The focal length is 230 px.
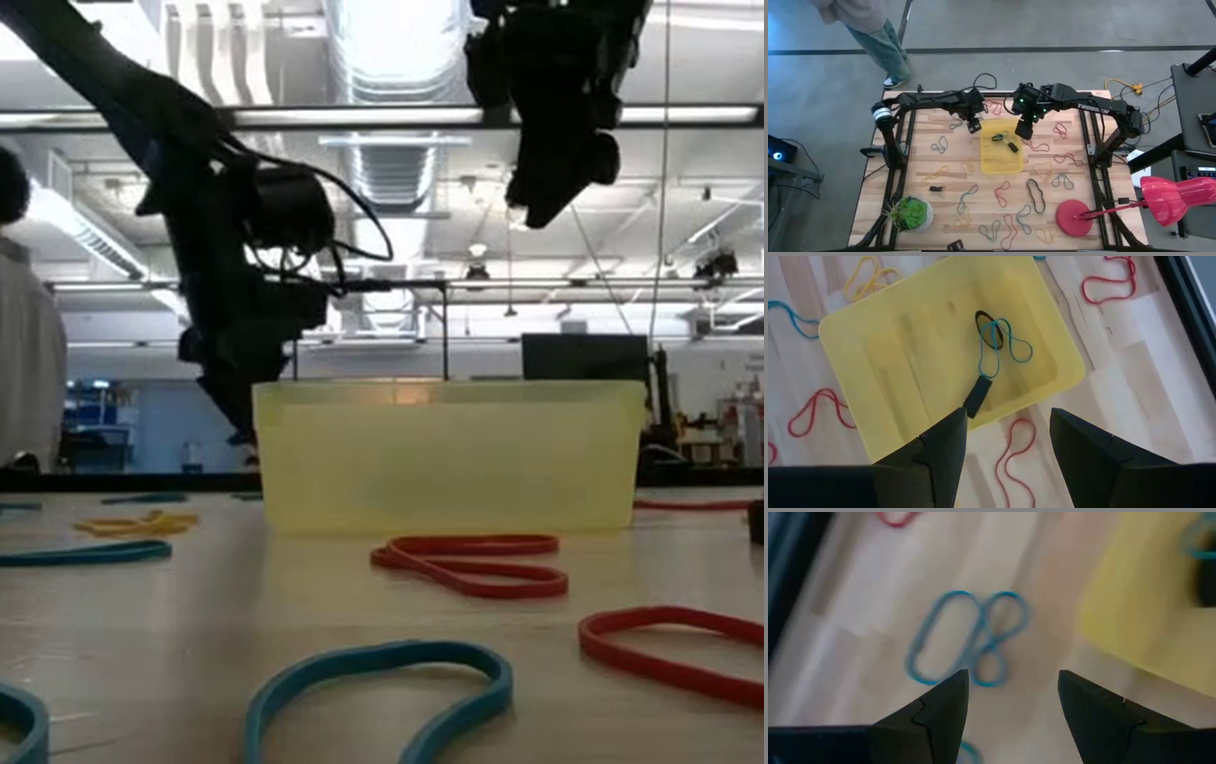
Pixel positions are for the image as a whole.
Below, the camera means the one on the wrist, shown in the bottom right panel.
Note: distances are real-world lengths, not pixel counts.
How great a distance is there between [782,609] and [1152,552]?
25.2cm

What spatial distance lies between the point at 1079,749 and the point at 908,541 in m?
0.159

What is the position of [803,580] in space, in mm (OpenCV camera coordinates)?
(-134, -42, 157)

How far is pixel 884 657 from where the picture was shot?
16.0 cm

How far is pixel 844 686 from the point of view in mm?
163

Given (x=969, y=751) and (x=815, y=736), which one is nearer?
(x=815, y=736)

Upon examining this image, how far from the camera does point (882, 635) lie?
0.524ft

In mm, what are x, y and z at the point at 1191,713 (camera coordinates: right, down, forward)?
(128, 48, 146)

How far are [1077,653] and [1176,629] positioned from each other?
2.53 inches

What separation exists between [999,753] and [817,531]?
7.76 inches

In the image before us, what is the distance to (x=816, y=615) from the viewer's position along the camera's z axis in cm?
16.3

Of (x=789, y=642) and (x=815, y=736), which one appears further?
(x=789, y=642)

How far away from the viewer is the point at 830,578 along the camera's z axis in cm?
16.1

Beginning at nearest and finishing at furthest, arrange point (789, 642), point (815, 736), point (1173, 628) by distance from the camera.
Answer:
point (815, 736) < point (1173, 628) < point (789, 642)

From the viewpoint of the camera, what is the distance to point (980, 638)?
0.507ft

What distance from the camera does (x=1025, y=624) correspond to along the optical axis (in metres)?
0.152

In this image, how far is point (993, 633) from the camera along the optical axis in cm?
15.4

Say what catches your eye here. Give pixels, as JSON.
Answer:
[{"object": "twisted blue band", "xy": [968, 638]}]
